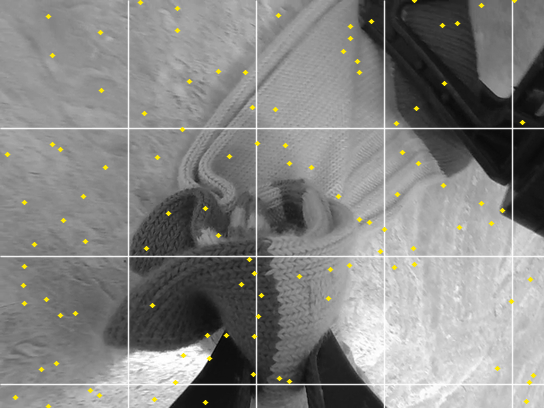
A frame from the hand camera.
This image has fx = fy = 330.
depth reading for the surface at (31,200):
86 mm
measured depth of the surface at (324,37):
118 mm
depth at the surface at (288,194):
99 mm
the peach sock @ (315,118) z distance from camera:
119 mm
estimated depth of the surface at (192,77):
102 mm
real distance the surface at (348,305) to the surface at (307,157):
68 mm
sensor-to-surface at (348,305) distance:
144 mm
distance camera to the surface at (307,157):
120 mm
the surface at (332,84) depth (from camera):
120 mm
